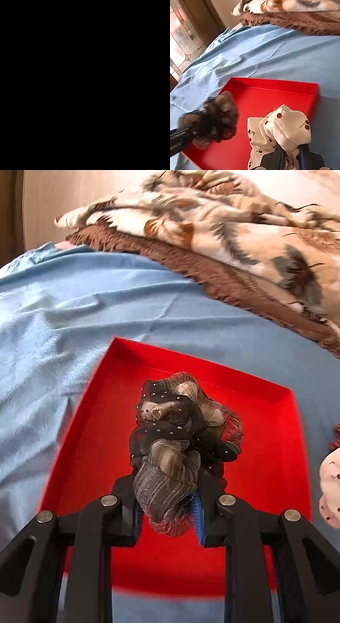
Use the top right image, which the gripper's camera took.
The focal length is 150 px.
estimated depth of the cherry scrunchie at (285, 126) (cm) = 10.3
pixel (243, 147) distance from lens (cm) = 26.9
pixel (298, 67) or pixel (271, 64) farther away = pixel (271, 64)
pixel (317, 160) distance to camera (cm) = 7.7
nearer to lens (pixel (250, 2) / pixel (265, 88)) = pixel (265, 88)
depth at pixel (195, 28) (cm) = 105.9
